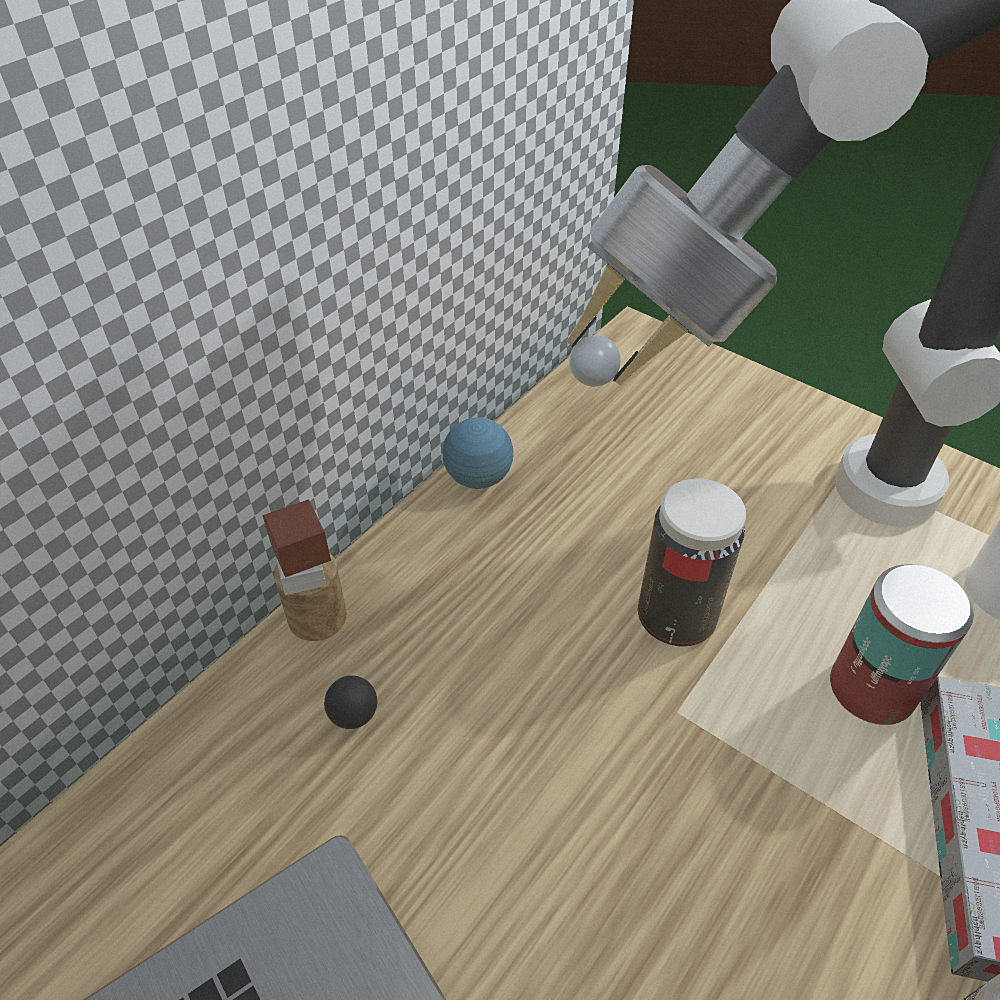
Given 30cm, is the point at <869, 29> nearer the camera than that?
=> No.
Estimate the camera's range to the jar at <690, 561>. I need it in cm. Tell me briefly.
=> Depth: 65.2cm.
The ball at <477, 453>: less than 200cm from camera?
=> Yes.
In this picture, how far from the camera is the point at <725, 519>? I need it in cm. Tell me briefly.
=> Approximately 64.8cm.
